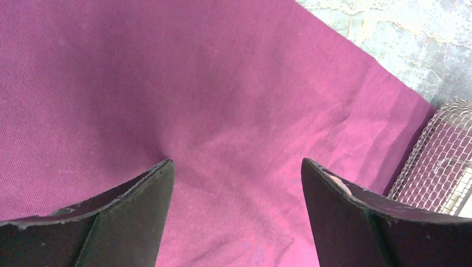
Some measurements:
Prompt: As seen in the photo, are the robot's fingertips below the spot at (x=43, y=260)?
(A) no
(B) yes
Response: A

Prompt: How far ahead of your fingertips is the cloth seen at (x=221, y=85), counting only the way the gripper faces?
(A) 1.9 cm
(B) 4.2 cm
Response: B

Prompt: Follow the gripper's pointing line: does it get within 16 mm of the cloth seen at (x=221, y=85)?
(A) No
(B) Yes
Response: A

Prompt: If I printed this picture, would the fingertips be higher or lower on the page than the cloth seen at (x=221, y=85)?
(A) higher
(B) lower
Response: B

